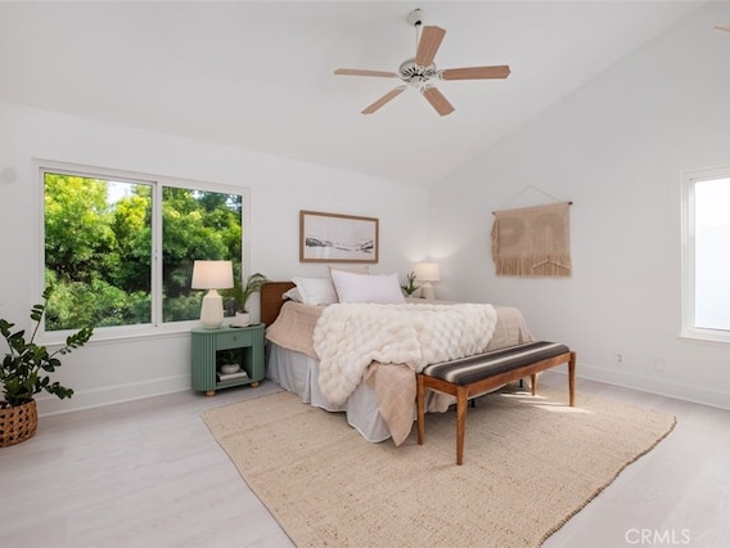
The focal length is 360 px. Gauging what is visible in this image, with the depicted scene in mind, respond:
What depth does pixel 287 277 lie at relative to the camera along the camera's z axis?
4.06 meters

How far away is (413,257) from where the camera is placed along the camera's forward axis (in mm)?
5376

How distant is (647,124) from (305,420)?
406 centimetres

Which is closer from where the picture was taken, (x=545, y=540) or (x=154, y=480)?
(x=545, y=540)

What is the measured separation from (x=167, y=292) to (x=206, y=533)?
234 centimetres

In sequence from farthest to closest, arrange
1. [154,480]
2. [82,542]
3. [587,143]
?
[587,143], [154,480], [82,542]

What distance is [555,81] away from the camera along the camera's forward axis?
3.76 meters

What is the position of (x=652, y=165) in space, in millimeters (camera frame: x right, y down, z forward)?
(2679, -1015, 3459)

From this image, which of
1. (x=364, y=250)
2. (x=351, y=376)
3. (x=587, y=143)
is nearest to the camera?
(x=351, y=376)

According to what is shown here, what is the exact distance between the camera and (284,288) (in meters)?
3.87

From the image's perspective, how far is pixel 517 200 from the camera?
4456 mm

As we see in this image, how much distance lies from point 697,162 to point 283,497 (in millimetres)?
4129

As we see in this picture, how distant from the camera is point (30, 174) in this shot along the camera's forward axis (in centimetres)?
267

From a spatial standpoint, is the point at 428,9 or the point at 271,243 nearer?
the point at 428,9

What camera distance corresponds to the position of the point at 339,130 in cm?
381

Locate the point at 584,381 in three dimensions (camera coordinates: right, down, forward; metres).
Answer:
(2.22, 1.09, 3.74)

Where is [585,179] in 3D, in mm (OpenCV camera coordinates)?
(2326, -999, 3900)

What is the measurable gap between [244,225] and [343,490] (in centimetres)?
271

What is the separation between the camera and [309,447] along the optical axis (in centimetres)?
231

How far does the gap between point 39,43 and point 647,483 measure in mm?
4445

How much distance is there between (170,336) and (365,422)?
2006mm

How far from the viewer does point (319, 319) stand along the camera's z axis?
3060 millimetres

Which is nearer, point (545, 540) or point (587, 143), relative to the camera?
point (545, 540)
